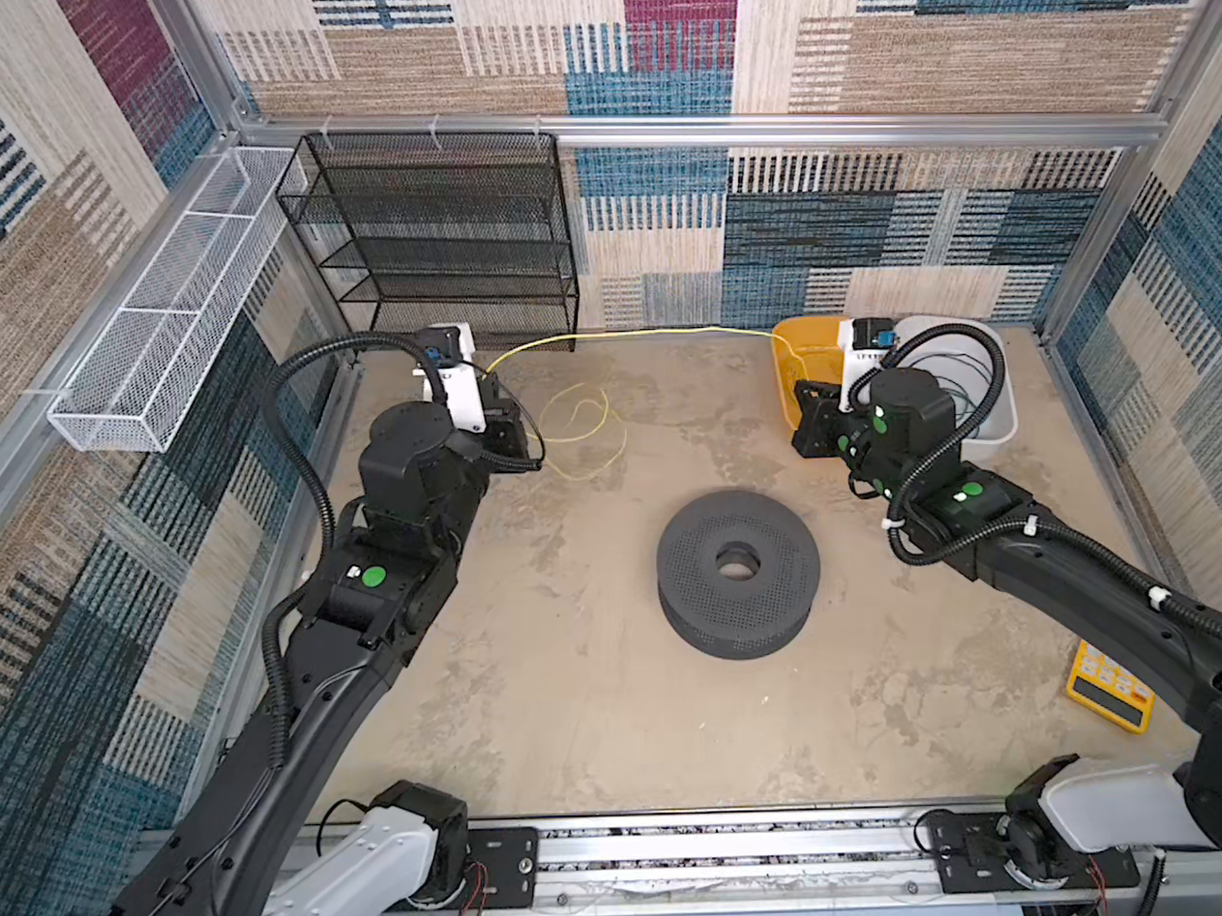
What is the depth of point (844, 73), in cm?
94.4
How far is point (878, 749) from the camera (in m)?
0.820
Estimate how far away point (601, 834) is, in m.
0.773
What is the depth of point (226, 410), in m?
0.933
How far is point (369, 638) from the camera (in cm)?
47.3
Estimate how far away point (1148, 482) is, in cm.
104.5
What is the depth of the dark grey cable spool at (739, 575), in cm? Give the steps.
Edge pixels: (739, 489), (739, 661)
Physical size ≈ 21.0 cm
Apparent size = 661 - 489 = 172 px
Focal length ≈ 730 px
Distance from the camera = focal length · physical size / apparent size = 730 · 21.0 / 172 = 89.1 cm
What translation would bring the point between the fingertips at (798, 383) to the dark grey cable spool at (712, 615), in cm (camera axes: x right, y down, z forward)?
-9.4, 26.8, 3.2
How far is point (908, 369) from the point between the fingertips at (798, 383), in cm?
19.3
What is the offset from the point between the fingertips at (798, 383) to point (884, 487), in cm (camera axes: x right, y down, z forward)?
4.9, 9.7, -16.2
